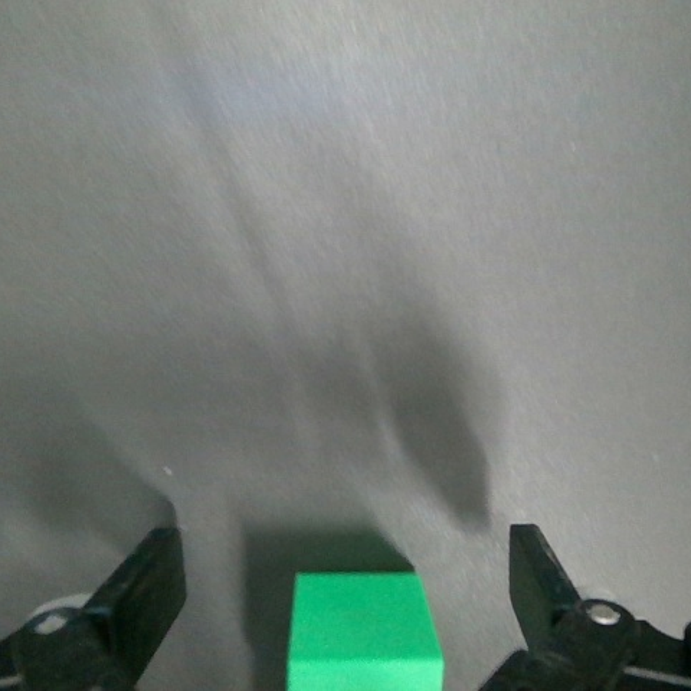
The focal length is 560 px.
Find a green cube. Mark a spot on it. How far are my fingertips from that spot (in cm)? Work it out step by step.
Where the fingertips would meet: at (348, 562), depth: about 16.4 cm
Green cube: at (360, 631), depth: about 13.5 cm
Forward = object depth - fingertip depth = 13.5 - 16.4 = -2.9 cm
Right of the fingertips: about 0.5 cm
Down from the fingertips: about 0.6 cm
Total distance = sqrt(forward^2 + right^2 + down^2) = sqrt((-2.9)^2 + 0.5^2 + 0.6^2) = 3.0 cm
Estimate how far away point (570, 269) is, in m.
0.15
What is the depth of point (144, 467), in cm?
14.7
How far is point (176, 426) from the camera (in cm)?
14.7
